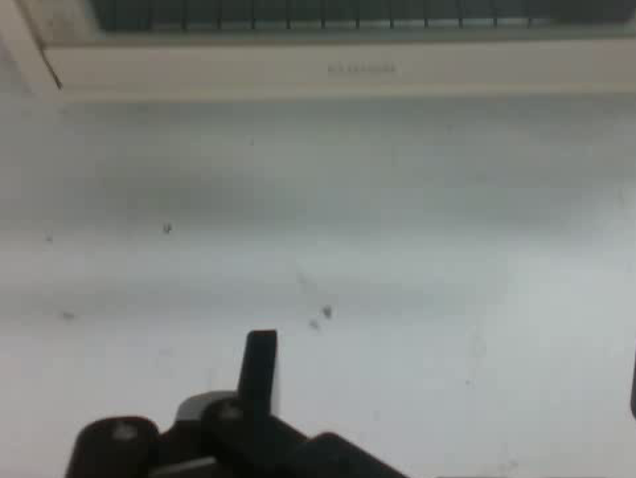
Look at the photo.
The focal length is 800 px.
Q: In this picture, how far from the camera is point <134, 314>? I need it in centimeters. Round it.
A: Point <134, 314> sits about 50 cm away.
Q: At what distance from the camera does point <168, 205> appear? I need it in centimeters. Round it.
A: It's roughly 53 cm from the lens.
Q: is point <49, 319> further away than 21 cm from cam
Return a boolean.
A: True
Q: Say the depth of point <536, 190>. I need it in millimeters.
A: Approximately 537 mm.
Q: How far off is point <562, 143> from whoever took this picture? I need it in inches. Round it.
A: Somewhere near 22 in.
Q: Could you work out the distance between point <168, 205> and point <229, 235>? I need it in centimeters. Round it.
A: 5 cm
